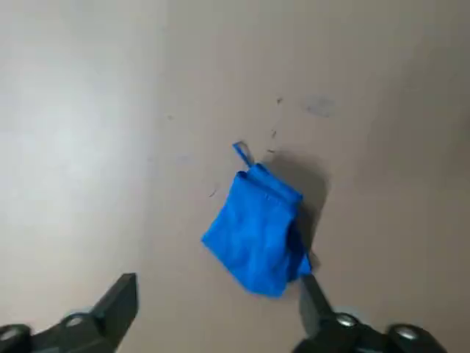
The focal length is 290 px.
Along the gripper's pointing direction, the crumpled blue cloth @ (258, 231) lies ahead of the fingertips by 7.0 in.
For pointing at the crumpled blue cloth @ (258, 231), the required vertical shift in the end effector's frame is down.
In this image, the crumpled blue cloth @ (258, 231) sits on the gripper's right.
